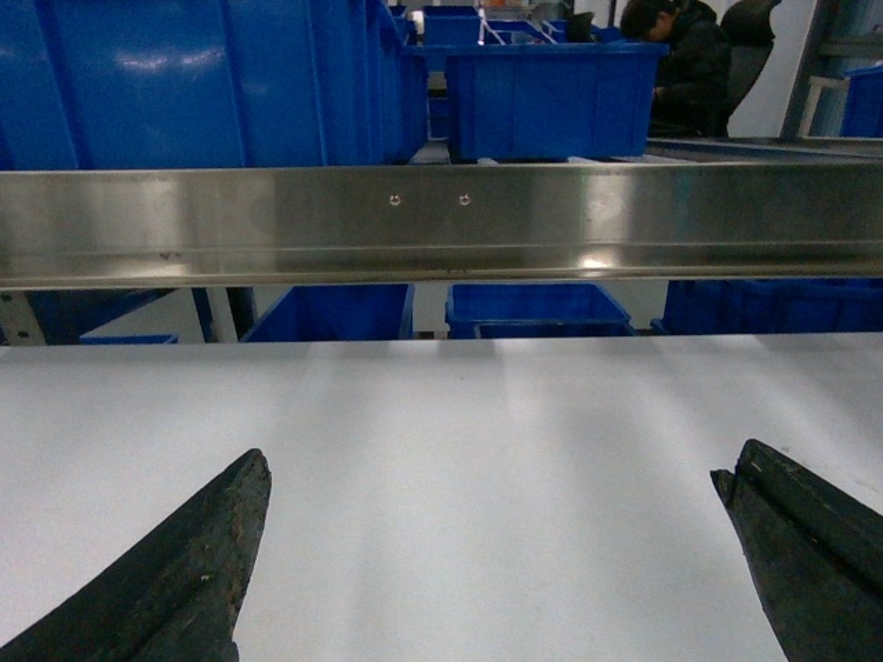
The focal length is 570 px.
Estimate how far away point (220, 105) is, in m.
0.431
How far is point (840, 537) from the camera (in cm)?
7.7
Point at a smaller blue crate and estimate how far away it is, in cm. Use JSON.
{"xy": [862, 116], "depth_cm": 119.6}
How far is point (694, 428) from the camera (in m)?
0.451
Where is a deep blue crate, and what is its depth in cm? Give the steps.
Location: (584, 111)
Edge pixels: (452, 103), (651, 99)
Size in pixels = sqrt((651 - 452)**2 + (103 - 99)**2) = 199 px
Actual size ~ 31.5 cm
Distance = focal length * actual size / size in pixels = 570 * 31.5 / 199 = 90.2 cm
